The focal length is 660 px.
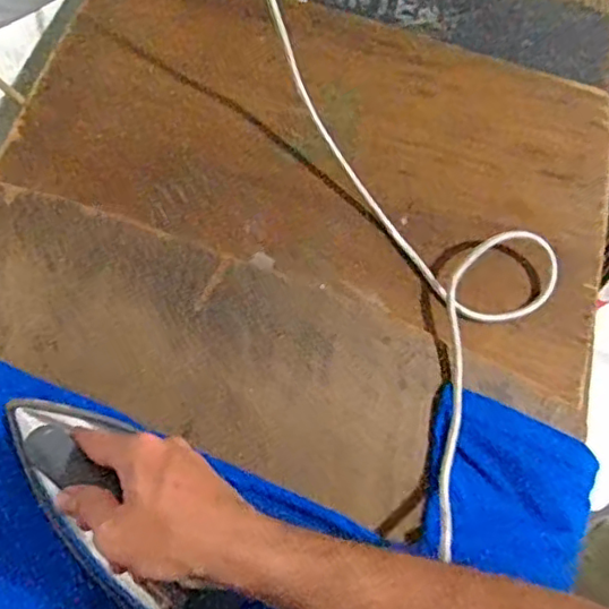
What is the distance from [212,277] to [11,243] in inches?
7.27

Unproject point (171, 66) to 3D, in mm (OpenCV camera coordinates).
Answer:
(-140, -250, 681)

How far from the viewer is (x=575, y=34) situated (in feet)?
2.350

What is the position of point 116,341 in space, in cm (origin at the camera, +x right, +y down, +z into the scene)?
(-16.1, 3.1, 56.7)

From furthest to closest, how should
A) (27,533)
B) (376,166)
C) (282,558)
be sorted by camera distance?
(376,166), (27,533), (282,558)

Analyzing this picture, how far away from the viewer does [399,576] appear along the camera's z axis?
1.156 ft

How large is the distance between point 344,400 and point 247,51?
0.374 m

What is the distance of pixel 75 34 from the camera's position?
0.681 metres

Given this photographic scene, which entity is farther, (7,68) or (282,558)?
(7,68)

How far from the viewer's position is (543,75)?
0.694m

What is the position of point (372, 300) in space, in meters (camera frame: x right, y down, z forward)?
(0.061, -0.004, 0.599)

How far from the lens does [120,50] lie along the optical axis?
681 millimetres

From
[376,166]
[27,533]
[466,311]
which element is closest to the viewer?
[27,533]

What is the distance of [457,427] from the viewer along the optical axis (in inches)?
21.75

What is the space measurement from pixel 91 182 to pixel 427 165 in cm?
32.9

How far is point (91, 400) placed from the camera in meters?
0.548

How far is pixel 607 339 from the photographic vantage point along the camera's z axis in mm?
1658

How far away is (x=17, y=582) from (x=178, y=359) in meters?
0.208

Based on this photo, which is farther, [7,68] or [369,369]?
[7,68]

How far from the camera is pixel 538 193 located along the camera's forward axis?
65.1 centimetres

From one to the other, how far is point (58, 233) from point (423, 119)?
375 mm

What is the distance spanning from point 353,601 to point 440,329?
0.949ft
